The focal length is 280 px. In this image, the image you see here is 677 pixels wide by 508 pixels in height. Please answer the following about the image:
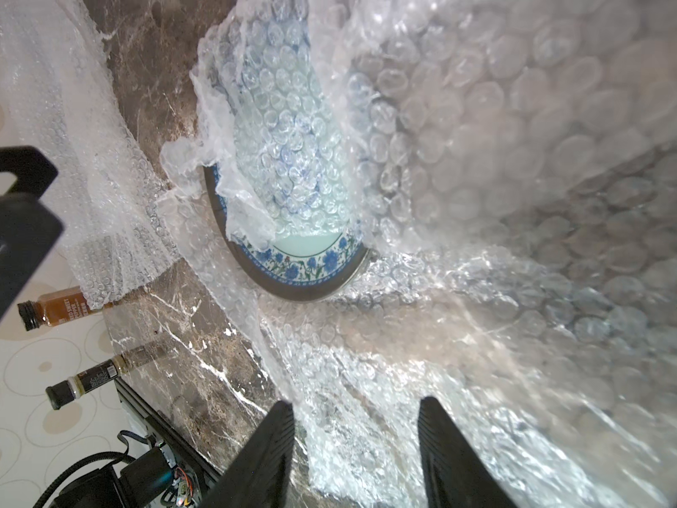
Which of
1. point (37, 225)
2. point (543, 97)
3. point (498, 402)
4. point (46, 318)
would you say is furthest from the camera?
point (46, 318)

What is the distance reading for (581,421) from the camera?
110 millimetres

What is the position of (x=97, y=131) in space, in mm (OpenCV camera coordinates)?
(-295, -141, 367)

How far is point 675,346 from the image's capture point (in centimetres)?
8.8

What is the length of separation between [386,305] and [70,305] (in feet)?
1.866

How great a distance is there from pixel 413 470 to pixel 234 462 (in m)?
0.145

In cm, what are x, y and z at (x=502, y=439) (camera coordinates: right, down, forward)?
(7.9, 8.3, 13.2)

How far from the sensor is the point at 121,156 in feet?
1.122

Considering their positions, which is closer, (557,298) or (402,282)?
(557,298)

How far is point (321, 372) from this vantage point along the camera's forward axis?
20.6 centimetres

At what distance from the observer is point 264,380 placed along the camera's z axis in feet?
0.859

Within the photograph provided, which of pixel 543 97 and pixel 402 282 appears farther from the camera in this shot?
pixel 402 282

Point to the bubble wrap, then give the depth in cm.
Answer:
[389, 352], 16.3 cm

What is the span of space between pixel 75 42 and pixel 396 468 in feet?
1.708

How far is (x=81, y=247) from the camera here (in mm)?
447

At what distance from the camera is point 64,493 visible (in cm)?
39.9

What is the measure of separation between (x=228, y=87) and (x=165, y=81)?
5.13 inches

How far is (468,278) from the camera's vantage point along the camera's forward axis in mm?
126
